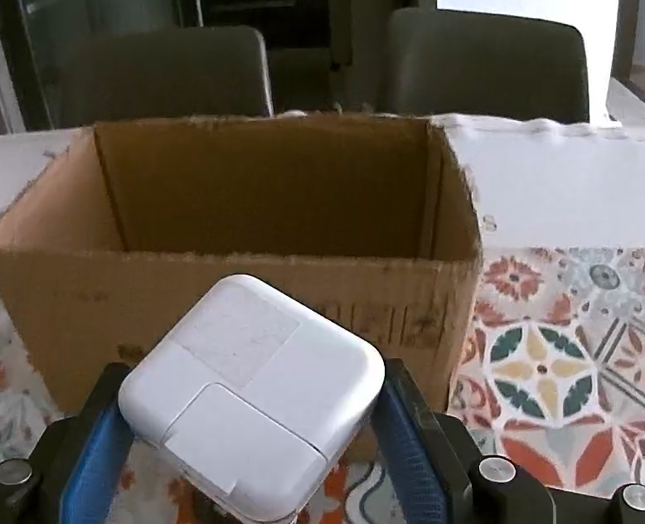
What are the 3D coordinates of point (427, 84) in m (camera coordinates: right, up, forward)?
(0.184, 0.298, 0.821)

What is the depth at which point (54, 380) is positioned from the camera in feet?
0.858

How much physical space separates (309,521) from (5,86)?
189.6 cm

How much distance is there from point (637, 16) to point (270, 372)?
4063mm

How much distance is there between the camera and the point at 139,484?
10.76 inches

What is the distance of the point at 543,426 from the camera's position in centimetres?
30.0

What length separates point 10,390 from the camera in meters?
0.322

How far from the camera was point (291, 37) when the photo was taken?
5.644 feet

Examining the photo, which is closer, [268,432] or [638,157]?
[268,432]

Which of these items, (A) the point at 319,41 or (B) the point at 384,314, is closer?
(B) the point at 384,314

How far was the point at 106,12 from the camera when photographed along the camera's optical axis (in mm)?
1453

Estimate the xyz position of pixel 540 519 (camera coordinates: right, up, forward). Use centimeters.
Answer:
(3.5, -4.0, 6.8)

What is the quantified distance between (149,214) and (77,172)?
2.67 inches

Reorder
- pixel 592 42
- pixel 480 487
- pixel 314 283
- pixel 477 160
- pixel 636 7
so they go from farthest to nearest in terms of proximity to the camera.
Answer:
pixel 636 7
pixel 592 42
pixel 477 160
pixel 314 283
pixel 480 487

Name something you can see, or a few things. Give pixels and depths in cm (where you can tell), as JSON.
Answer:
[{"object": "open cardboard box", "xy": [245, 267]}, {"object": "white power adapter", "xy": [254, 408], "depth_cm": 9.4}]

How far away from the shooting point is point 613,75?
3.135 meters

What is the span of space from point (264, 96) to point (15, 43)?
1.390 m

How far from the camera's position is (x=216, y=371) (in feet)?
0.322
